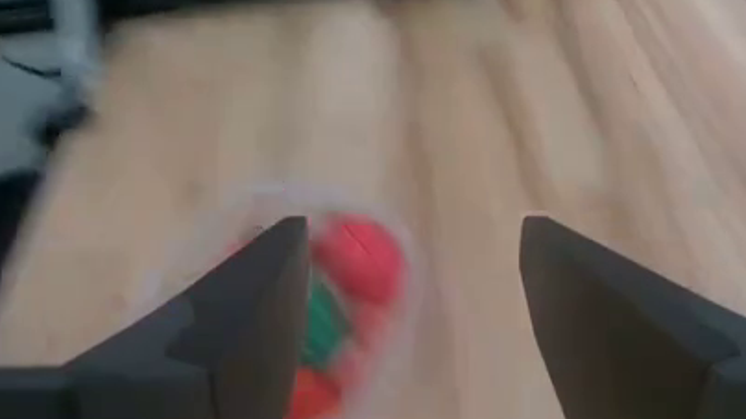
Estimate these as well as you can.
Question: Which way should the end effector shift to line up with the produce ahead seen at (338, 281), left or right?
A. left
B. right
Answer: A

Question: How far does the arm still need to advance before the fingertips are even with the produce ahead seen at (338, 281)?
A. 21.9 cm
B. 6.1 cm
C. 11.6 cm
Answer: A

